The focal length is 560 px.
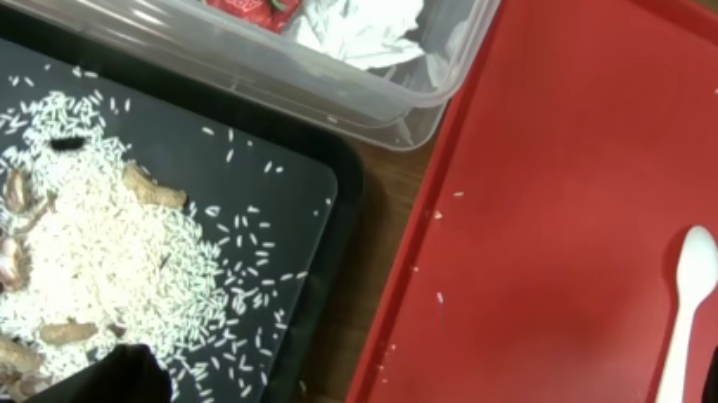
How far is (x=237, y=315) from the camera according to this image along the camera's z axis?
316 millimetres

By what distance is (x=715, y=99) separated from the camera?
36.9 cm

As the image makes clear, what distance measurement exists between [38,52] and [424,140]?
0.21 m

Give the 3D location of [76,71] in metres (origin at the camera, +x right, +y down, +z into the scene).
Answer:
(-0.147, -0.069, 0.314)

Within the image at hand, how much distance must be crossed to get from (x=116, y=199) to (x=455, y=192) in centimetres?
18.6

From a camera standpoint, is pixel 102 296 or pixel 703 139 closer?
pixel 102 296

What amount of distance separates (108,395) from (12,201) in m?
0.26

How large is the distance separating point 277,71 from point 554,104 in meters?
0.18

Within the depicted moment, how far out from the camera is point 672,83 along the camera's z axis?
0.36 m

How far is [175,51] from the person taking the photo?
31.5 centimetres

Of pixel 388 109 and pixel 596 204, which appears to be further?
pixel 596 204

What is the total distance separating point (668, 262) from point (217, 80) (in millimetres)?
308

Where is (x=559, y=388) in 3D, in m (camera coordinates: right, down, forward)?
(0.125, 0.116, 0.340)

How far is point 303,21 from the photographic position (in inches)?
12.31

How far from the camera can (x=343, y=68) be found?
0.24 metres

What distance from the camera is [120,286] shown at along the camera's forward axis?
0.31m

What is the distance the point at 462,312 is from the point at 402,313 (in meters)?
0.04

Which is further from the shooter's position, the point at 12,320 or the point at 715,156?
the point at 715,156

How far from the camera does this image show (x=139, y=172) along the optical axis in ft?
1.03

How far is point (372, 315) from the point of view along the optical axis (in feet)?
1.07

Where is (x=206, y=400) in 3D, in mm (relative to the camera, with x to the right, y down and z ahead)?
(-77, 103, 310)
